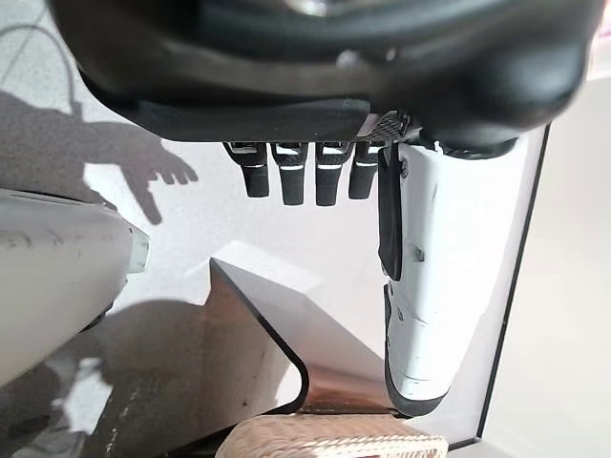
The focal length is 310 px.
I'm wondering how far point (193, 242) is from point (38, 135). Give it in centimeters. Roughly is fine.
28 centimeters or so.

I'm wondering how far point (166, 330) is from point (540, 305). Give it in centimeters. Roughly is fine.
147 centimeters or so.

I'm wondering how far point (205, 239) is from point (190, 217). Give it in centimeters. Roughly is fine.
5 centimeters or so.

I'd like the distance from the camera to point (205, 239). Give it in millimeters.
That's 609 millimeters.

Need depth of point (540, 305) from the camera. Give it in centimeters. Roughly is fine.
133 centimeters.

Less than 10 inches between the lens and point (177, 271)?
no

